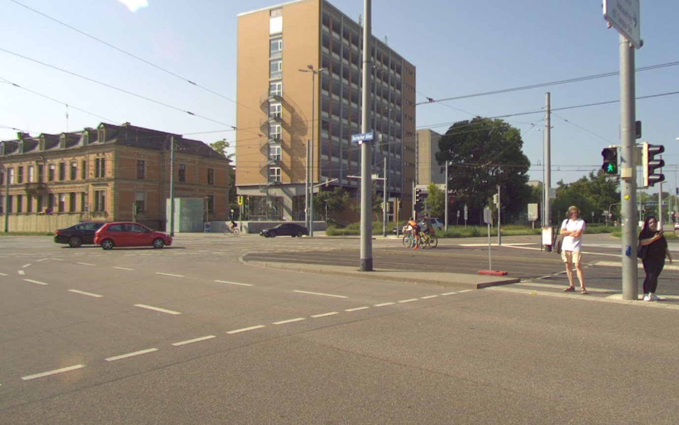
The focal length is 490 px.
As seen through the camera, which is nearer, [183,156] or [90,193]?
[90,193]

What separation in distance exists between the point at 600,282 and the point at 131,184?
63.2 m

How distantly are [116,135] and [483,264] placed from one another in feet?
199

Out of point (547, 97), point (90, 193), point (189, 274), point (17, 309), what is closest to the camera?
point (17, 309)

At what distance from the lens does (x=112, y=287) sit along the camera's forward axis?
1102 cm

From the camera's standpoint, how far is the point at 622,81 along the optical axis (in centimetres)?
934

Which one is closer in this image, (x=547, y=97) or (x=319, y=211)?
(x=547, y=97)

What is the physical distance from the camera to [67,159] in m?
70.1

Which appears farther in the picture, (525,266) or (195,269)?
(525,266)

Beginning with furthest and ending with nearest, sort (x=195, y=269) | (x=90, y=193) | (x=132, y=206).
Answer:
(x=90, y=193) → (x=132, y=206) → (x=195, y=269)

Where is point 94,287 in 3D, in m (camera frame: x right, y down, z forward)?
(-5.29, 1.57, 11.04)

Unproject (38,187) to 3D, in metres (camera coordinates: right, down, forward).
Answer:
(-42.31, -3.39, 71.88)

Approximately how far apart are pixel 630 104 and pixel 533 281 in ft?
17.7

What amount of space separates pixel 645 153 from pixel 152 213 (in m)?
67.1

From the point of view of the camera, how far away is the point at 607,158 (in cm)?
949

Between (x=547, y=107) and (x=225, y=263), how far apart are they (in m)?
16.9

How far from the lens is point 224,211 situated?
262 feet

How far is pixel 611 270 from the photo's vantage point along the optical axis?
15.6m

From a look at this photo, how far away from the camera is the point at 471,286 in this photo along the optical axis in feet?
35.2

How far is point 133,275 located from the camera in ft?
45.5

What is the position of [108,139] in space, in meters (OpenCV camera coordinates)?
(-29.88, -9.21, 65.56)

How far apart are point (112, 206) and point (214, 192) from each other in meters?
17.2

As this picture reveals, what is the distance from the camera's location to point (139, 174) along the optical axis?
67.0 m
